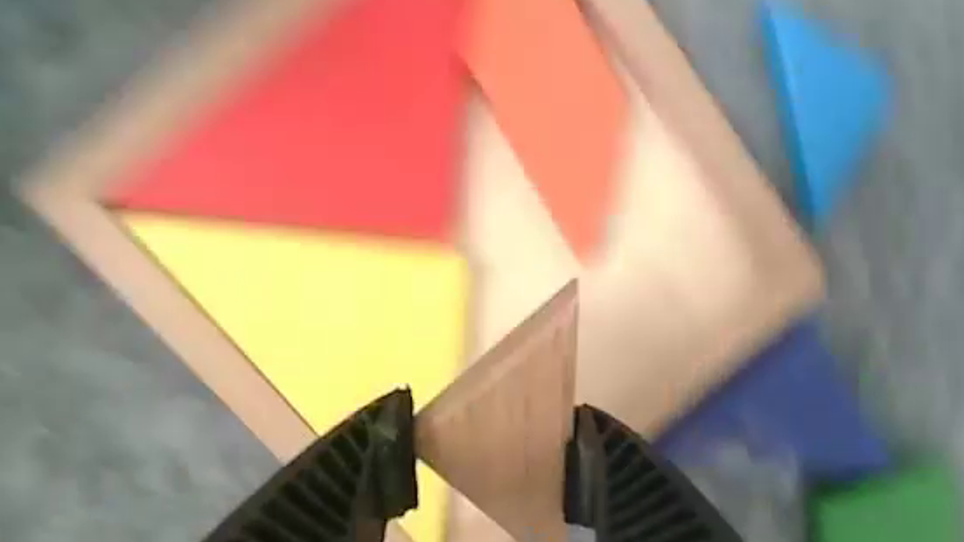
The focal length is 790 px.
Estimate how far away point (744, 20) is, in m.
0.179
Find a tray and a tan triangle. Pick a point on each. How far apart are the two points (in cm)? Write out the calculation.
Tray: at (70, 201), depth ≈ 15.9 cm
Tan triangle: at (514, 403), depth ≈ 12.2 cm
Gap across the image ≈ 9.6 cm
Depth gap = 15.9 − 12.2 = 3.7 cm
Total distance = √(gap across the image² + depth gap²) = √(9.6² + 3.7²) = 10.3 cm
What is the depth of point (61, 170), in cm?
15.8
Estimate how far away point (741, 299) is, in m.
0.185
